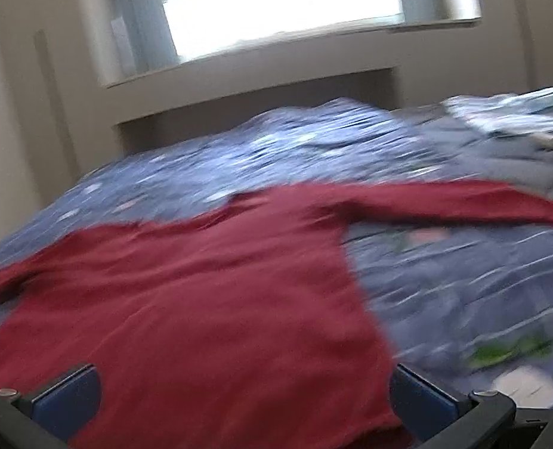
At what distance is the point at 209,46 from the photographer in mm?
2529

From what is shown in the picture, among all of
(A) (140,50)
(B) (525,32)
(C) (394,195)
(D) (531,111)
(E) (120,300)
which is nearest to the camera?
(E) (120,300)

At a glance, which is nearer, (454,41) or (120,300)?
(120,300)

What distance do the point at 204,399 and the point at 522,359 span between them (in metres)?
0.211

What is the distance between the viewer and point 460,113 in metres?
1.232

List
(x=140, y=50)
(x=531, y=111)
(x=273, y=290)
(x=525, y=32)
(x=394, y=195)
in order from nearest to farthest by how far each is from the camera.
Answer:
(x=273, y=290) → (x=394, y=195) → (x=531, y=111) → (x=525, y=32) → (x=140, y=50)

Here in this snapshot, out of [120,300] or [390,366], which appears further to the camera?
[120,300]

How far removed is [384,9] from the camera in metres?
2.418

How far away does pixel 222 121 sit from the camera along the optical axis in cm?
222.6

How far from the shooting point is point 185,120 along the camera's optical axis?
7.366 ft

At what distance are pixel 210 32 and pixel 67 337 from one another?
2.461m

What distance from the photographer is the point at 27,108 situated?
6.620 feet

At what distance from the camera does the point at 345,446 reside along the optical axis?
0.220 m

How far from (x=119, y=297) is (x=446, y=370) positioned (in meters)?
0.357

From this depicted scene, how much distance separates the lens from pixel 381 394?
233 millimetres

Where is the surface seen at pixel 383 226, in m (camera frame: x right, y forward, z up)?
(0.124, 0.505, -0.001)

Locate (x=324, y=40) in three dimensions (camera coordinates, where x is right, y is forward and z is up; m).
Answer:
(0.230, 1.954, 0.858)

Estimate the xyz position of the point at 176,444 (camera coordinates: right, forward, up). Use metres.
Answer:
(-0.058, 0.236, -0.129)

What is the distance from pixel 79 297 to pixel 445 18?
251.9cm

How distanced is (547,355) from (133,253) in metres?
0.512

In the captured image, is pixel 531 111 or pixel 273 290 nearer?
pixel 273 290

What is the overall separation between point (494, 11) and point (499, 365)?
86.69 inches

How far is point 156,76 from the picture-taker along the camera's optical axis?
2001mm
